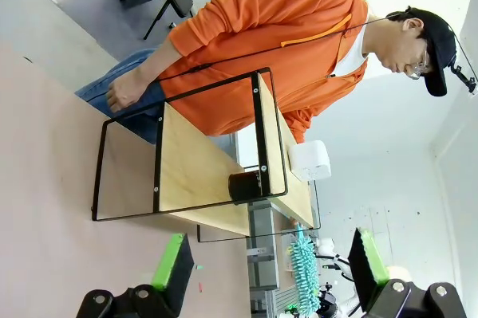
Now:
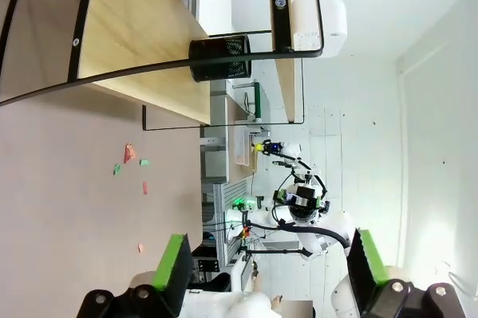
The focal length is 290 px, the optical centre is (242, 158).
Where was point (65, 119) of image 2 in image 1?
[142, 233]
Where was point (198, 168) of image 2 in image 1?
[245, 272]
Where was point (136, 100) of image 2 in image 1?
[192, 221]
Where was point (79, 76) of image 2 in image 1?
[160, 209]
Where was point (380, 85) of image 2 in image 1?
[418, 175]
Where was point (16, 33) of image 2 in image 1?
[106, 173]
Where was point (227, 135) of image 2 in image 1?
[274, 245]
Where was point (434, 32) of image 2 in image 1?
[456, 110]
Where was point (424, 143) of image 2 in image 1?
[467, 221]
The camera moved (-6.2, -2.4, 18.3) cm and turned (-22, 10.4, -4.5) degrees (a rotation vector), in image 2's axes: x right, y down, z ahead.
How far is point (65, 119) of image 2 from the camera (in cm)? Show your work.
Same point in image 1: (142, 233)
Lens distortion: too large to triangulate
Depth by eye ≈ 39.4 cm
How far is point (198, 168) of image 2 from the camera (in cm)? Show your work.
Same point in image 1: (245, 272)
Lens distortion: too large to triangulate
Depth by eye ≈ 101.3 cm
